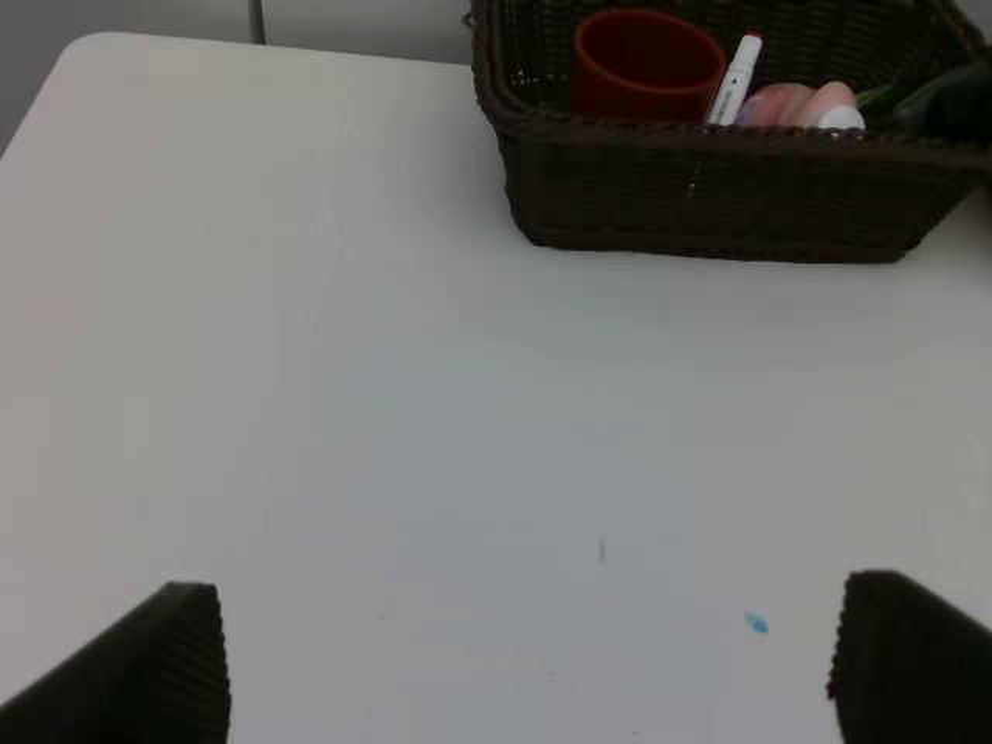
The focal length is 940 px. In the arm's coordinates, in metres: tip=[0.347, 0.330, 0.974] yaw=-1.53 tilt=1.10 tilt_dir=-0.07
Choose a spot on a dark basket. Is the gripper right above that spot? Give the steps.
Dark basket: at (684, 189)
Where the gripper would land: below the image
Offset right in the image: about 0.137 m
Offset up in the image: about 0.343 m
Image right, in the arm's axes = (cos(yaw), sin(yaw)) = (cos(-1.53), sin(-1.53)) = (0.041, -0.999)
Image up, in the arm's axes = (-sin(yaw), cos(yaw)) = (0.999, 0.041)
Move = offset right * image right + offset up * image up = 0.137 * (0.041, -0.999) + 0.343 * (0.999, 0.041) = (0.348, -0.123) m
New position = tip + move = (0.347, 0.330) + (0.348, -0.123) = (0.695, 0.207) m
Distance to move = sqrt(0.348^2 + (-0.123)^2) = 0.369 m
Lined up (within 0.02 m)? 0.369 >= 0.02, so no
